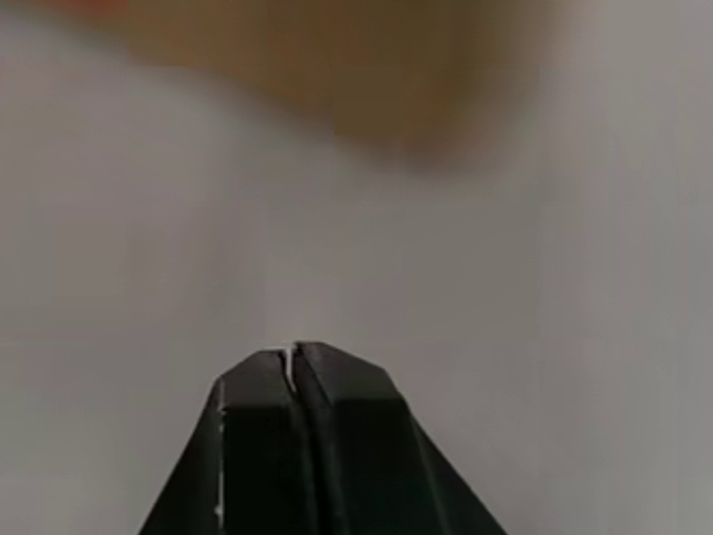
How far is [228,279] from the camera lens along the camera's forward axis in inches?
4.82

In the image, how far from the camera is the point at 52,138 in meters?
0.132

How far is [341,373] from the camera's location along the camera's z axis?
0.264 feet

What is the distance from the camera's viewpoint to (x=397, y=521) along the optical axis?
0.065 m

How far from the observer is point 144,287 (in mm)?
122

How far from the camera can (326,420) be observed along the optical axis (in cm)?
7.3
